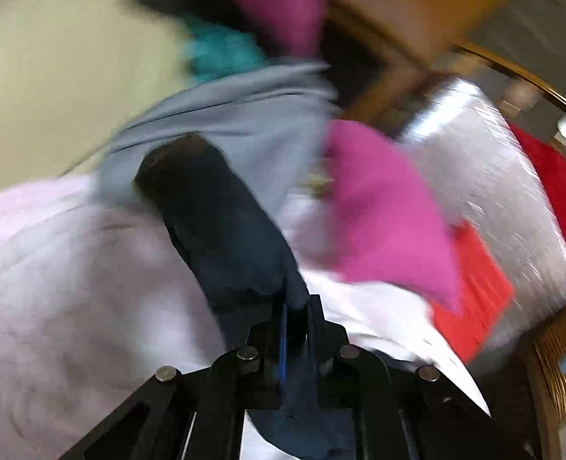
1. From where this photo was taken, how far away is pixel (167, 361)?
18.1cm
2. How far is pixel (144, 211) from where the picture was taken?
25.8cm
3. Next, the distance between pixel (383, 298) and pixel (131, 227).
40.3cm
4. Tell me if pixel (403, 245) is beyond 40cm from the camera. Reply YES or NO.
NO
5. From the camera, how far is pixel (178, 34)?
23.8cm
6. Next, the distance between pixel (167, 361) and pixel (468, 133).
92.4cm
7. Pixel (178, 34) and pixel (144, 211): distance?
22.7cm
